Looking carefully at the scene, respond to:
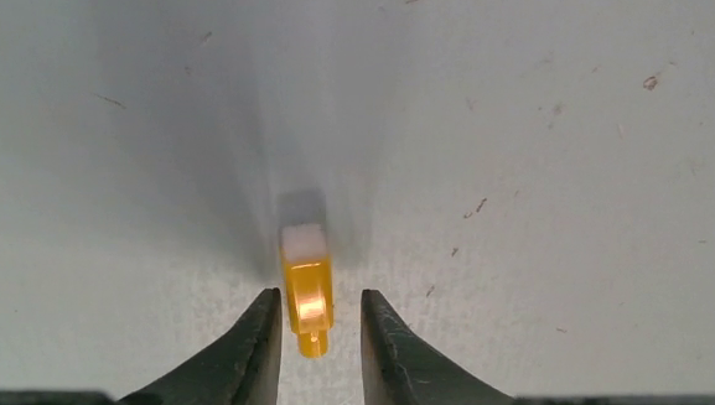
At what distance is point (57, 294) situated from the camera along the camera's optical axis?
0.455 ft

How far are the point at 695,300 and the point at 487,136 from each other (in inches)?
4.59

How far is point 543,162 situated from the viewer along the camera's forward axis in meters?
0.156

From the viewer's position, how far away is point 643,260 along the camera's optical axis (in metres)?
0.184

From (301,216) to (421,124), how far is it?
0.040 meters

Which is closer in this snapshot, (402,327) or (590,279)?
(402,327)

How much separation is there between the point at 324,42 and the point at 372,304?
67mm

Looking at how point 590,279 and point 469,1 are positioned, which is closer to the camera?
point 469,1

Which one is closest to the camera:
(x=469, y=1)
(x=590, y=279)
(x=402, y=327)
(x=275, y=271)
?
(x=402, y=327)

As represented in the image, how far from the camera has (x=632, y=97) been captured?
15.4 centimetres

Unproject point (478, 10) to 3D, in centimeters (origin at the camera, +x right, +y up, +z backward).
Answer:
(2.9, 4.6, -13.2)

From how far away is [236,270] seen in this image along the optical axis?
149mm

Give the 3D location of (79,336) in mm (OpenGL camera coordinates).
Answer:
(-80, -38, -146)

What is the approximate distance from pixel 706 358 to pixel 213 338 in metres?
0.210

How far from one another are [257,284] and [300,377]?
41 mm

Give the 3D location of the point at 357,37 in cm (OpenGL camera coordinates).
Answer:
(0.0, 3.9, -12.8)

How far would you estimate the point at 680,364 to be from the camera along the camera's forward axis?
21.6 cm

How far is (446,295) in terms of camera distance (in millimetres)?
171

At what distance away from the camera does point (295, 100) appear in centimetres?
13.1

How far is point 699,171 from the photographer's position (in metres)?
0.172

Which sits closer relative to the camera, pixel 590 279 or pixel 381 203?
pixel 381 203

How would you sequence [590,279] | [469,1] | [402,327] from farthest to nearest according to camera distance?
[590,279]
[469,1]
[402,327]

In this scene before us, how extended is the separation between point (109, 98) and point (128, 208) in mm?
28
